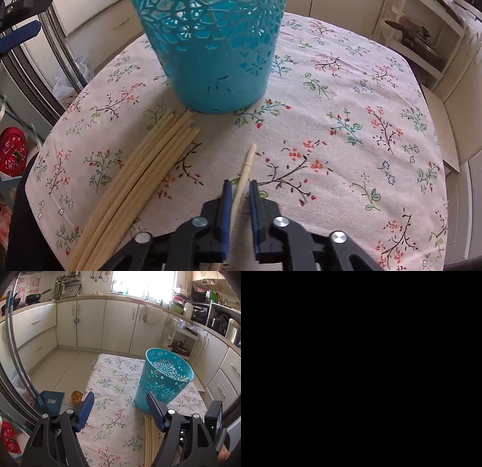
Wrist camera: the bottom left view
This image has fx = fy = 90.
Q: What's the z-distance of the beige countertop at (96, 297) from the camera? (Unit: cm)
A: 79.7 cm
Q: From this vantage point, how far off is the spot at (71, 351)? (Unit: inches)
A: 48.1 in
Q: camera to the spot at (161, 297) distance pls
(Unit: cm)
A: 102.9 cm
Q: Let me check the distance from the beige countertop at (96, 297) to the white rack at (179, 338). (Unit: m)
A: 1.129 m
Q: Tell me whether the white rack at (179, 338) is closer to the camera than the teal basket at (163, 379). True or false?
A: false
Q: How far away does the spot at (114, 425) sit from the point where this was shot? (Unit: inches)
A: 8.2 in
